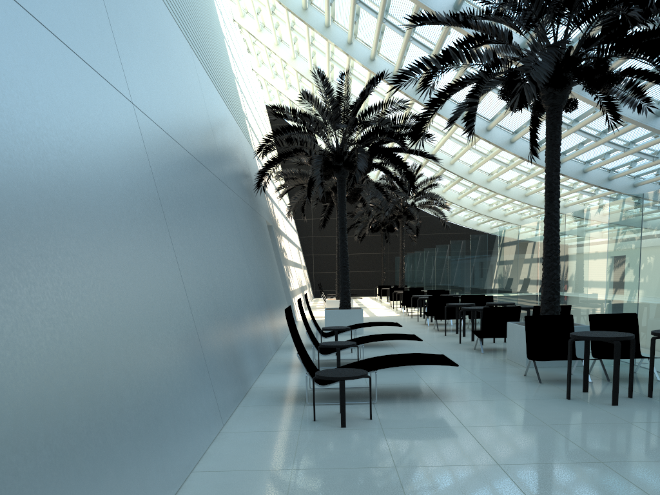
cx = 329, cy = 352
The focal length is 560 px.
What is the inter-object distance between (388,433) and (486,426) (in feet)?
3.33

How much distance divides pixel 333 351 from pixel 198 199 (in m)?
3.23

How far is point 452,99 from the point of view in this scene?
20.0 m

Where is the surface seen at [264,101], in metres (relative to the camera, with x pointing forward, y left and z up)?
(37.29, 4.34, 16.63)

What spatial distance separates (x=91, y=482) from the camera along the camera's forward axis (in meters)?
2.89

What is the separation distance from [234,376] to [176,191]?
2.25 m

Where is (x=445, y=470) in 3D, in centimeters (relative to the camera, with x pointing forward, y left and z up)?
(437, -89, -92)

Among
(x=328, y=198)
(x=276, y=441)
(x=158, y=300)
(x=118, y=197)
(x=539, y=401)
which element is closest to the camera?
(x=118, y=197)

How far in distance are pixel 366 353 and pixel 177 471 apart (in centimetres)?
711

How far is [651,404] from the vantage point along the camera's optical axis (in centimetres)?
632

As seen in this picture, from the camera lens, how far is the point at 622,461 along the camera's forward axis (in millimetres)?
4476

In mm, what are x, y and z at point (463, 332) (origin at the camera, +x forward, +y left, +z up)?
(13377, -3184, 456)

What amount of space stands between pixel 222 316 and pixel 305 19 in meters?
16.7

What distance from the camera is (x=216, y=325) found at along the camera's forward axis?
6635 mm

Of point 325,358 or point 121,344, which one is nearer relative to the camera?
point 121,344

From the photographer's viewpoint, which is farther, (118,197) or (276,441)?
(276,441)

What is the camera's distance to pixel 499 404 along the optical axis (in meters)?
6.50

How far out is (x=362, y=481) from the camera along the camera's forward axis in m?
4.19

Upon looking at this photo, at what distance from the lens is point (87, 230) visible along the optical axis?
362 centimetres

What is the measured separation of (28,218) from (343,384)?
11.0ft

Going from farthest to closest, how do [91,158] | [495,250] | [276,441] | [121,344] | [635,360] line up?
[495,250] > [635,360] > [276,441] > [91,158] > [121,344]

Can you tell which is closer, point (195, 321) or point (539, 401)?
point (195, 321)

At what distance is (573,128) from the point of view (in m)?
16.9
